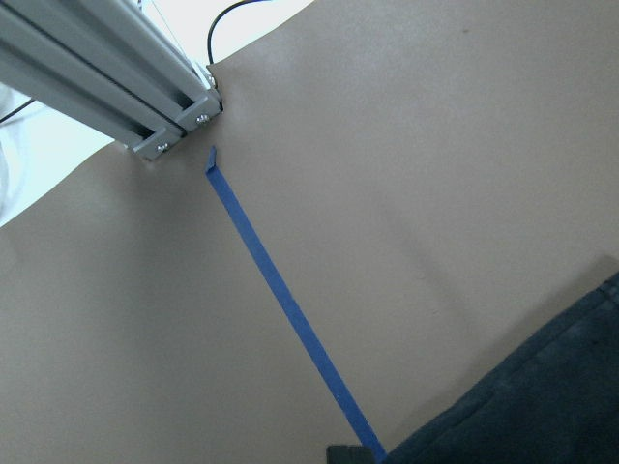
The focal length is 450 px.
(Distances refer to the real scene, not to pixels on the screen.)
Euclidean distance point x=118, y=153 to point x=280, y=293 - 15.0 centimeters
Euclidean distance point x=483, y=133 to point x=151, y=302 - 23.4 centimeters
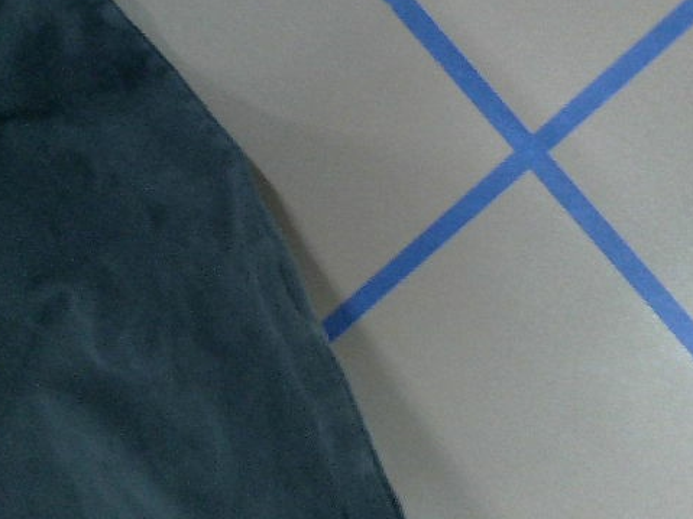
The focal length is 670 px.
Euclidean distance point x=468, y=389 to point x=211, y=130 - 16.0 centimeters
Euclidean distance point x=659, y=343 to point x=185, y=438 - 20.7 centimeters
